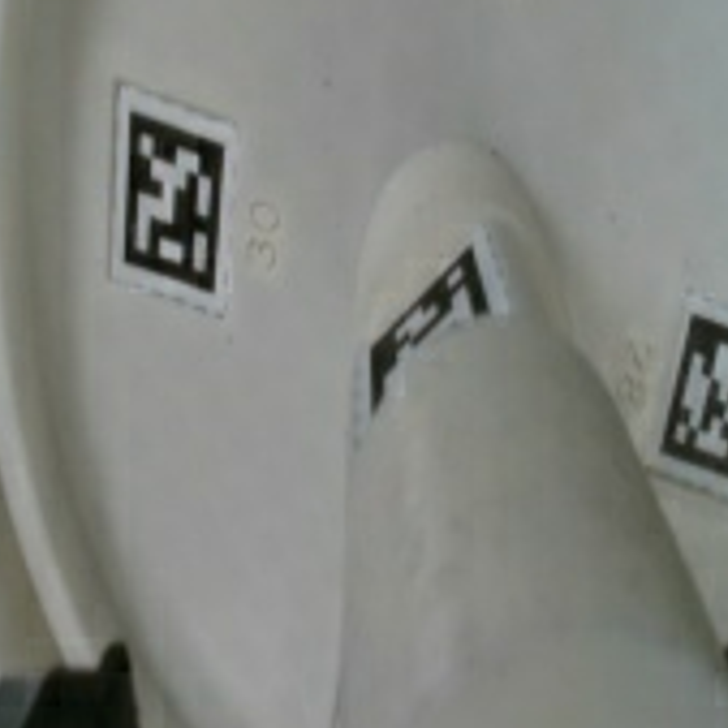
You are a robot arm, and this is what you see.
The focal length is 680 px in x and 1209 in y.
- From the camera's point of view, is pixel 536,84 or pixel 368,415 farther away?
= pixel 536,84
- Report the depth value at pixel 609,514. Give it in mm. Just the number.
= 65
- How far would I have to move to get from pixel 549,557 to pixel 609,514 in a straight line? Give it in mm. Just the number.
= 9
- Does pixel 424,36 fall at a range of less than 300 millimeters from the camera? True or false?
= True
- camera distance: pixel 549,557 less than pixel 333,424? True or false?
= True
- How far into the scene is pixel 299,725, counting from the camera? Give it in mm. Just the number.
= 179
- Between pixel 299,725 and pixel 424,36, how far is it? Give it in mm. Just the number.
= 104
